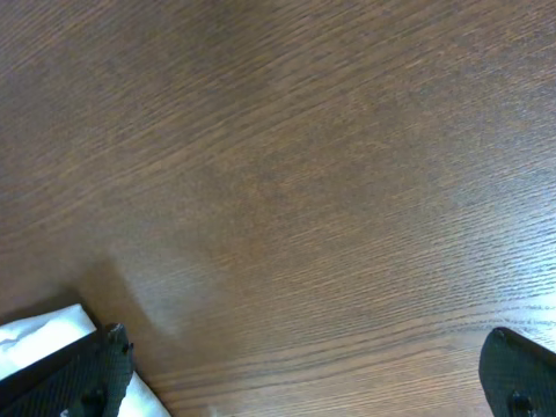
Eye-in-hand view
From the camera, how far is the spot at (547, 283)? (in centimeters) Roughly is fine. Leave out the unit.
20
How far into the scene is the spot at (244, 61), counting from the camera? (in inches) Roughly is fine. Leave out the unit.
9
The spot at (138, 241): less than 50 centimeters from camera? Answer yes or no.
yes
